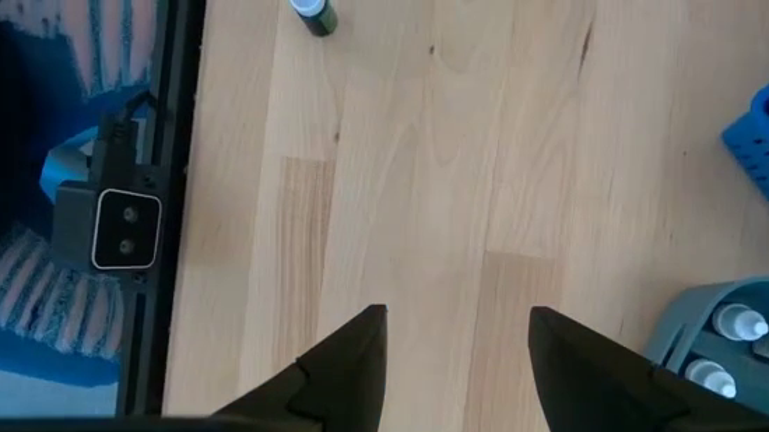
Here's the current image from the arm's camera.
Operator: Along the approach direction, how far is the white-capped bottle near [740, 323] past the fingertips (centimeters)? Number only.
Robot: 9.2
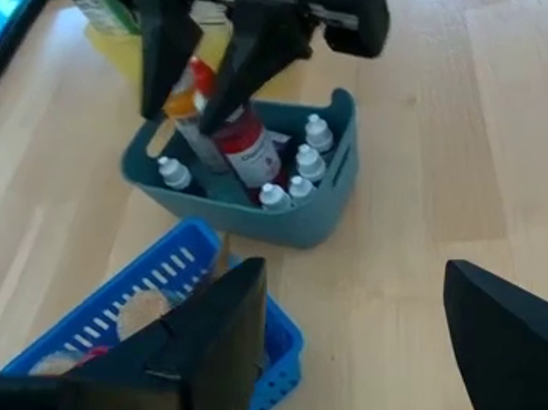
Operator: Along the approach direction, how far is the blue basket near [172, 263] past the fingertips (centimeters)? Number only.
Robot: 17.0
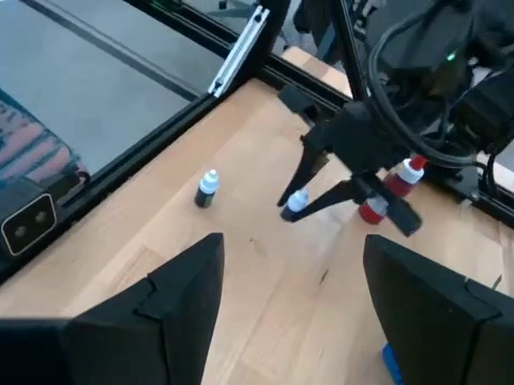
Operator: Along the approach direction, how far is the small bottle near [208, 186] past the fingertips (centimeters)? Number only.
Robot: 24.5
